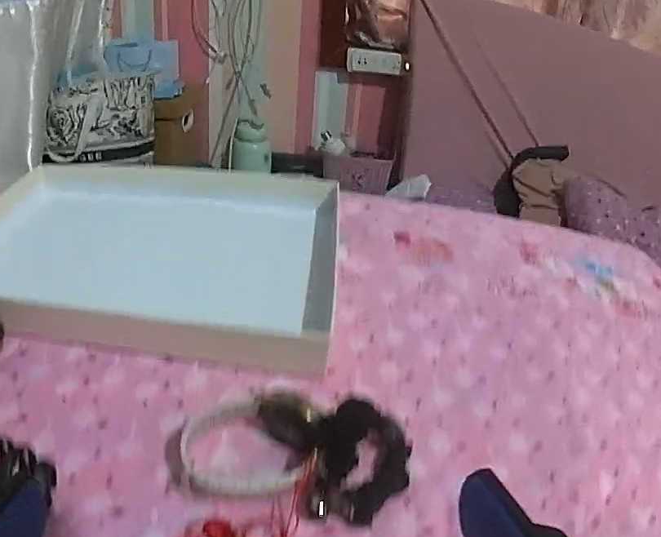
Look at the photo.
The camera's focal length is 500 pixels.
1. How far is the surface at (x=653, y=343) to the surface at (x=170, y=145)? Give it in cm.
About 104.4 cm
2. Estimate how far from the lens the surface at (x=170, y=145) is. Give it in cm.
About 111.3 cm
3. Can you tell how far the surface at (x=503, y=275) is from the camera? Give it in cm.
About 43.7 cm
4. For this image, is the camera closer to the surface at (x=227, y=182) or not, when compared with the surface at (x=653, y=343)? (Y/N)
N
5. what depth is the surface at (x=500, y=132) at
Give it in cm.
About 127.8 cm
6. Check which of the surface at (x=341, y=166) and the surface at (x=231, y=321) is farther from the camera.
The surface at (x=341, y=166)
